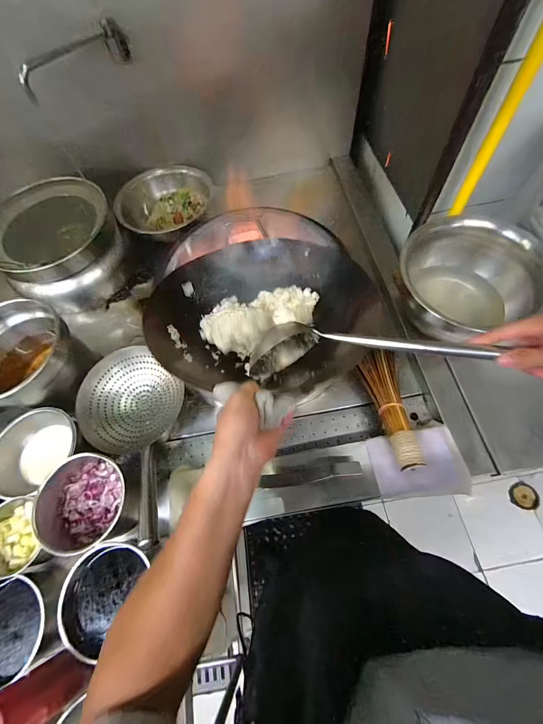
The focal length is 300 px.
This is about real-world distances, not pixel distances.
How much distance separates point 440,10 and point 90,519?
1224 mm

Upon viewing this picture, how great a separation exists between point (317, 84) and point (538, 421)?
3.653ft

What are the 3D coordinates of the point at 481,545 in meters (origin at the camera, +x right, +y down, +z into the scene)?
(0.948, 0.827, 1.371)

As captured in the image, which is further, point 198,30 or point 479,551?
point 479,551

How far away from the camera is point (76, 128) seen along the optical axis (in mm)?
777

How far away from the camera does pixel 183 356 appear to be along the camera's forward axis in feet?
1.901

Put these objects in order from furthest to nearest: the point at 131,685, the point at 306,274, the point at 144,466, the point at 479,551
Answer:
the point at 479,551 > the point at 306,274 > the point at 144,466 > the point at 131,685

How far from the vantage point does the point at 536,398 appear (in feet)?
2.003

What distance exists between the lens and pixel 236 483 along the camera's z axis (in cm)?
32.3

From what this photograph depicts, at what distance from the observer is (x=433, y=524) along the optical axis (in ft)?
4.368

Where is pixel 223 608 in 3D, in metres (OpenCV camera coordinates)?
(-0.168, 0.861, 1.057)

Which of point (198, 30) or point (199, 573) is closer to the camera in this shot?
point (199, 573)

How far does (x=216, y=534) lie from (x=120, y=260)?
34.06 inches

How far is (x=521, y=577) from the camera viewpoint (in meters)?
1.193

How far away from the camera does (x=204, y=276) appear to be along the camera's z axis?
2.341 ft

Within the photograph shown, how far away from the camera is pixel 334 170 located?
3.488ft

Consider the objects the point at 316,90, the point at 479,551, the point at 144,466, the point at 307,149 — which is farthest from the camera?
the point at 479,551

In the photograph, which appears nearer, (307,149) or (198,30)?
(198,30)

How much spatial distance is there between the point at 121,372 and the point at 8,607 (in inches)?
18.35

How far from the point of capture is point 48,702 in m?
0.445

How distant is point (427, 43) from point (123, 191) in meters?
0.836

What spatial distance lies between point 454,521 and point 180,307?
1.425 meters

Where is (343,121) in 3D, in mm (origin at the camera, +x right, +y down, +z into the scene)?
(238, -799, 1006)
